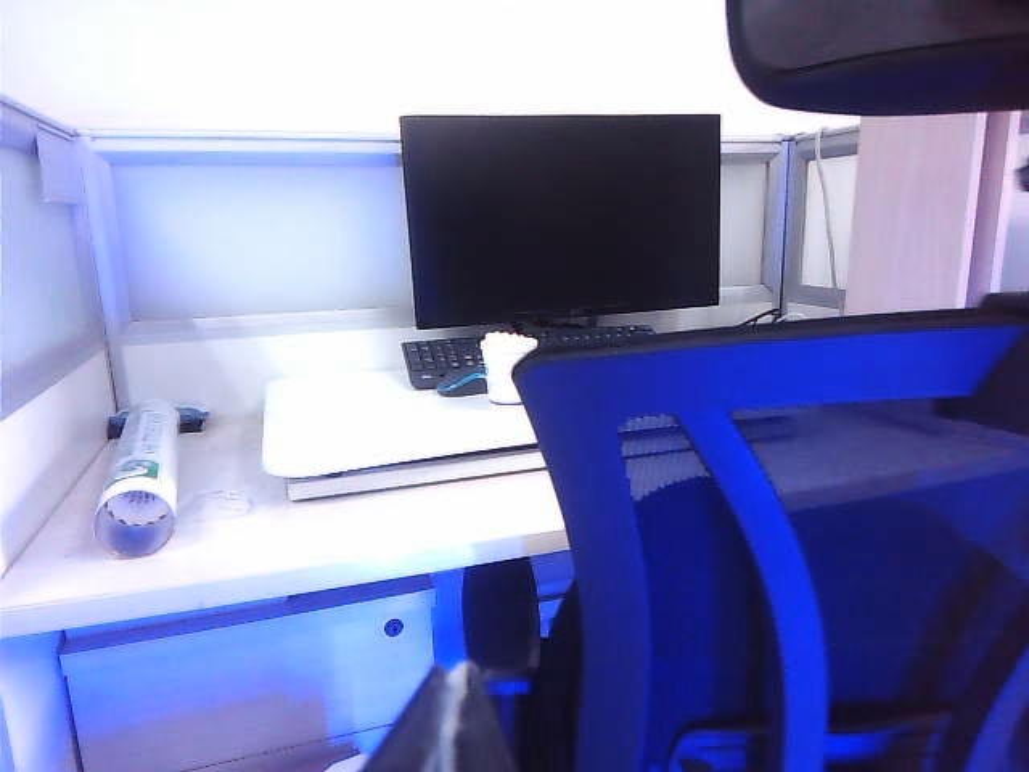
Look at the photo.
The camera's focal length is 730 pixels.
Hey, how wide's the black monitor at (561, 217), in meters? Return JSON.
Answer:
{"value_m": 0.309}
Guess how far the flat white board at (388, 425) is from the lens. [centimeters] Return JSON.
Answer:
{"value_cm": 95.9}
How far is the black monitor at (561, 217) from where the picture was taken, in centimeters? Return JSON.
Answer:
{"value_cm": 115.2}
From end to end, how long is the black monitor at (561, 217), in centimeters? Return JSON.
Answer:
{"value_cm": 52.1}
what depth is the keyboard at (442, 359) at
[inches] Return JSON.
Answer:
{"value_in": 47.7}
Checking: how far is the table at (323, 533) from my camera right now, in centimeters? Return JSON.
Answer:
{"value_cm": 76.1}
